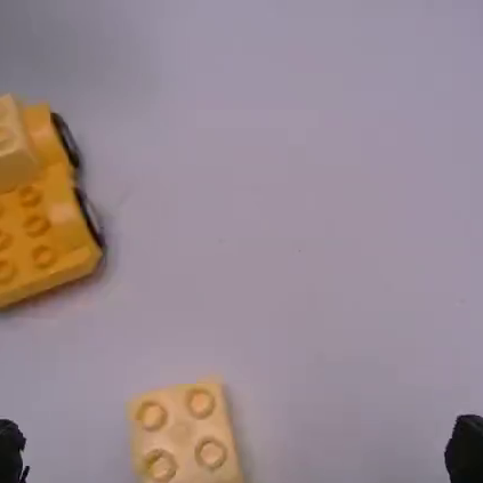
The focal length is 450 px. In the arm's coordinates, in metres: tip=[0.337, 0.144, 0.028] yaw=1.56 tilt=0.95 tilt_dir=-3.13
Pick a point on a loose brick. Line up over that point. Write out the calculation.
Loose brick: pixel (193, 466)
Spot straight below the gripper: (244, 468)
Gap right in the image ≈ -0.016 m
Gap up in the image ≈ 0.001 m
Image right, in the arm's axes = (cos(yaw), sin(yaw)) = (cos(1.56), sin(1.56)) = (0.011, 1.000)
Image up, in the arm's axes = (-sin(yaw), cos(yaw)) = (-1.000, 0.011)
Move = gap right · image right + gap up · image up = -0.016 · (0.011, 1.000) + 0.001 · (-1.000, 0.011) = (-0.001, -0.016) m
Goal = tip + move = (0.337, 0.144) + (-0.001, -0.016) = (0.336, 0.128) m
Distance to move = √((-0.001)² + (-0.016)²) = 0.016 m
Lined up to begin with (within 0.02 m)? 0.016 < 0.02, so yes
